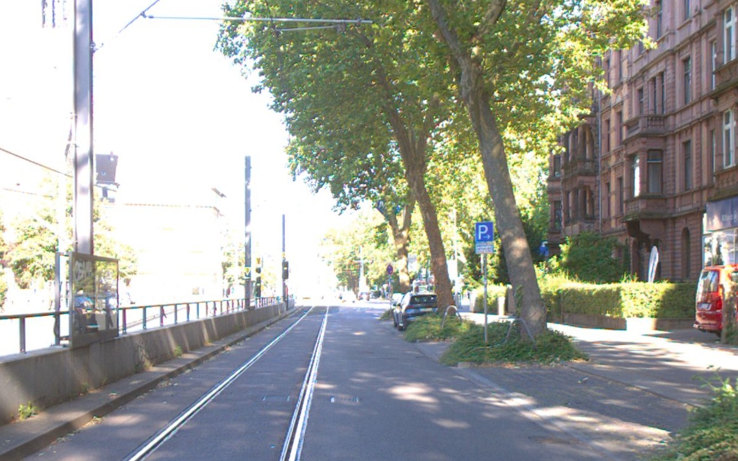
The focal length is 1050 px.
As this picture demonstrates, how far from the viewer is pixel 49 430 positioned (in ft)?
34.1

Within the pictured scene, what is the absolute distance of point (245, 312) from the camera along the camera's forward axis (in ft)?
135

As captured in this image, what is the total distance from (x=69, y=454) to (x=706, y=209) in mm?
35138

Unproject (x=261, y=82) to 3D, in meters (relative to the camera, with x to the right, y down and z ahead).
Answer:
(-4.22, -5.53, 41.25)

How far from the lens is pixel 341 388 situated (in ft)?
53.5

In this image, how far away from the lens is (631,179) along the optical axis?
174 feet

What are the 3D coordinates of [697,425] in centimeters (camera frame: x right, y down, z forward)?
(275, 156, 876)

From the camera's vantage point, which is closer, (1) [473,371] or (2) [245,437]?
(2) [245,437]

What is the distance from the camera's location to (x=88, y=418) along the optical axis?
12038mm

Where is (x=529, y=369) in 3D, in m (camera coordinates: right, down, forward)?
(3.10, 2.55, 20.18)

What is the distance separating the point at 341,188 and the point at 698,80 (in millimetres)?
21635

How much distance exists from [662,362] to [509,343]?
10.9 feet

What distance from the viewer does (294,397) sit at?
15.0 metres

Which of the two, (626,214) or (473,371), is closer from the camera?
(473,371)

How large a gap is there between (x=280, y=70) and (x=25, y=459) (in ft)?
95.8

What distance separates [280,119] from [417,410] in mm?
26001

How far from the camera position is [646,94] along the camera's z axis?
53814mm

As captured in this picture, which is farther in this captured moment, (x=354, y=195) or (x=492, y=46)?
(x=354, y=195)

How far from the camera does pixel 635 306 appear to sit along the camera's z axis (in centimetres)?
3607

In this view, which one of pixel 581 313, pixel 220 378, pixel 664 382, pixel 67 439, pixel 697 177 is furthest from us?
pixel 697 177

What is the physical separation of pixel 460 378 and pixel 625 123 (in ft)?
121

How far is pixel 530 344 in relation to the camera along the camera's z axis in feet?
72.6

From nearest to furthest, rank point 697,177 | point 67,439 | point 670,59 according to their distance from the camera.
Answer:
point 67,439, point 697,177, point 670,59
